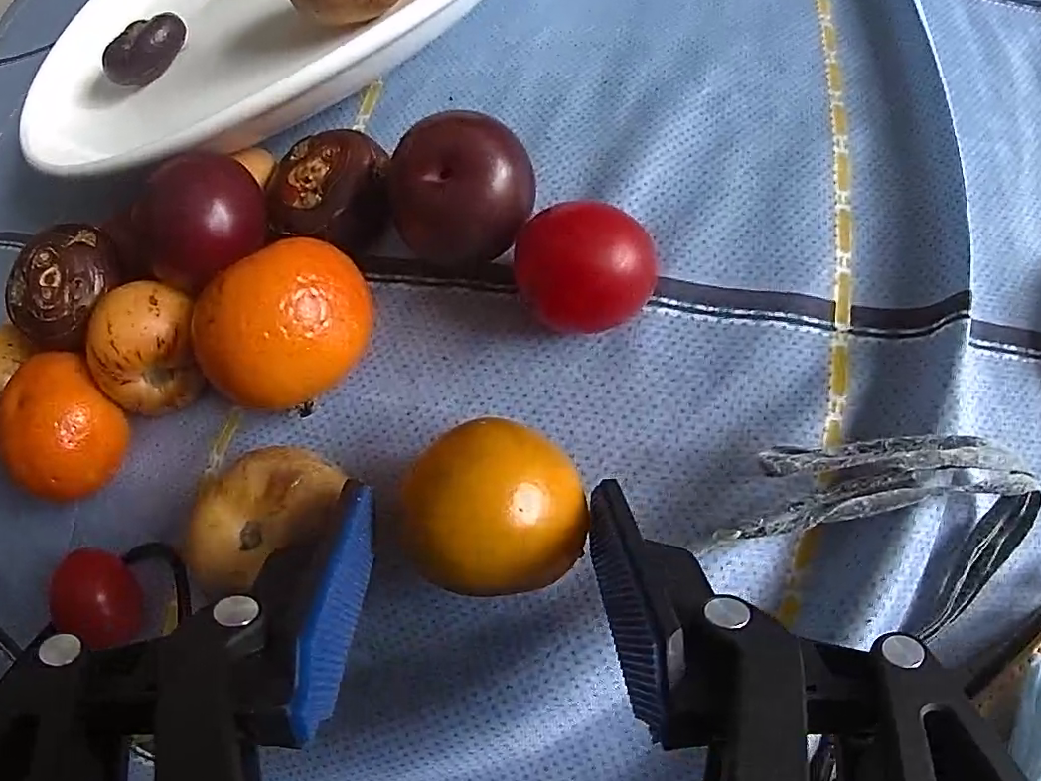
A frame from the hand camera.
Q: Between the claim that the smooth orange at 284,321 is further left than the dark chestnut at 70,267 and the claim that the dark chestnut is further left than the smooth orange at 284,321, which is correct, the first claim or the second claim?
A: the second claim
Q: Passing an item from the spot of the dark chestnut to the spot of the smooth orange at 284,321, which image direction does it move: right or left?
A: right
